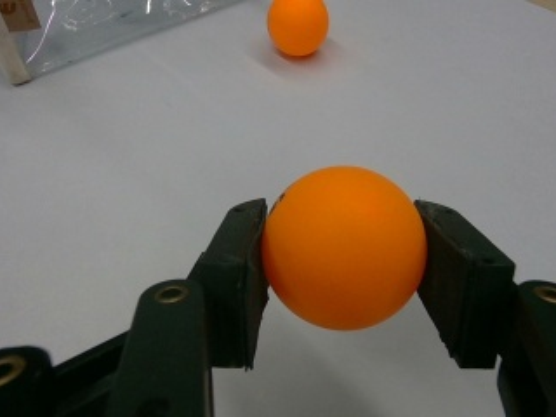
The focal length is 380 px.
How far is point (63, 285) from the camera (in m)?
0.155
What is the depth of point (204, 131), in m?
0.211
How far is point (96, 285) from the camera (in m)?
0.155
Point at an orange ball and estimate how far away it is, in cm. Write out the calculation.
Pixel: (343, 240)
Endpoints: (344, 167), (344, 329)
Apparent size = 329 - 167 = 162 px
Actual size ≈ 3.4 cm
Depth = focal length × actual size / apparent size = 380 × 3.4 / 162 = 8.0 cm
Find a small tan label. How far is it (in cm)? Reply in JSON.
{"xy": [18, 21], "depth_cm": 21.5}
